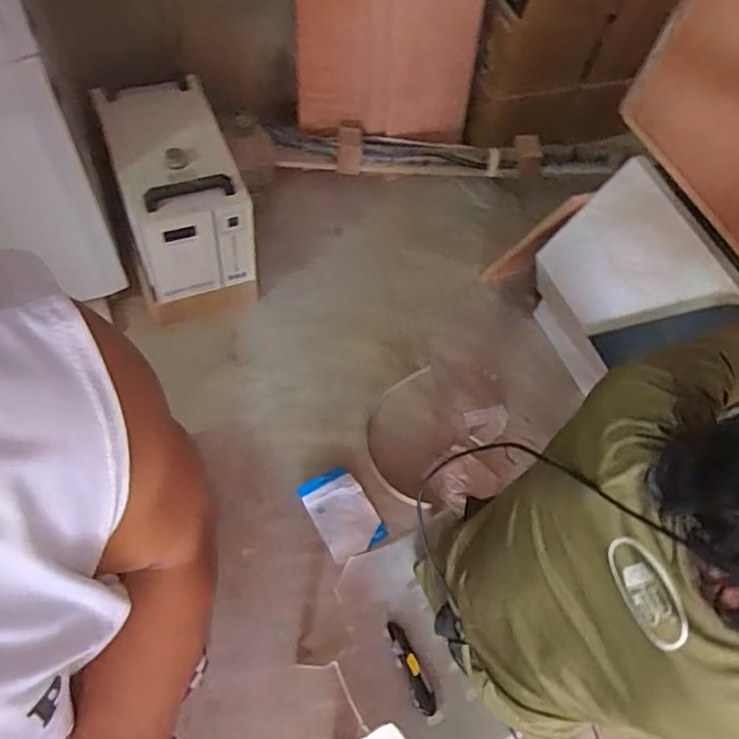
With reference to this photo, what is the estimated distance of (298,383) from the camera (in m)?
1.755

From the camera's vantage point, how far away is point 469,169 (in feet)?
6.705

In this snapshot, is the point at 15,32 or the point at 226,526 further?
the point at 226,526

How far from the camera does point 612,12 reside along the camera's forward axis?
5.945 feet

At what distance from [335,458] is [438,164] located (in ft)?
3.490

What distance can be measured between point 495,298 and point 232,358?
83.5 centimetres

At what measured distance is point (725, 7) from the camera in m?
1.116

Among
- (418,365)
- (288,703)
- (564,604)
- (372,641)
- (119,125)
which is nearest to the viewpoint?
(564,604)

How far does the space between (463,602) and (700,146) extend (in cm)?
102.2

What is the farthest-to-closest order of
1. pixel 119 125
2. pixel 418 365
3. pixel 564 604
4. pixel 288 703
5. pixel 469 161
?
pixel 469 161
pixel 418 365
pixel 119 125
pixel 288 703
pixel 564 604

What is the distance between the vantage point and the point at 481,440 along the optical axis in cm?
164.4

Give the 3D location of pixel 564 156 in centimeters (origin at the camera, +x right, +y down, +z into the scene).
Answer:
(65.1, -71.1, 200.3)

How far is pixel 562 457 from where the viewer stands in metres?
0.638

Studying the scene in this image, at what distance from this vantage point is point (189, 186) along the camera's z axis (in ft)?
4.597

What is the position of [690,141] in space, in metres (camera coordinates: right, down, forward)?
(0.657, -0.467, 1.229)

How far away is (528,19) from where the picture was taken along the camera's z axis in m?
1.851

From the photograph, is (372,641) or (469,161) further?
(469,161)

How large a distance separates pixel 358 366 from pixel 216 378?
1.361 ft

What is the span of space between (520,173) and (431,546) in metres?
1.436

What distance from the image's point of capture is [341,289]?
1.920m

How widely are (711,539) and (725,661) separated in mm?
133

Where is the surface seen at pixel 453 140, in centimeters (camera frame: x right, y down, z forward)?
(29.8, -81.2, 212.8)

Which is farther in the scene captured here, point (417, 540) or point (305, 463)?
point (305, 463)
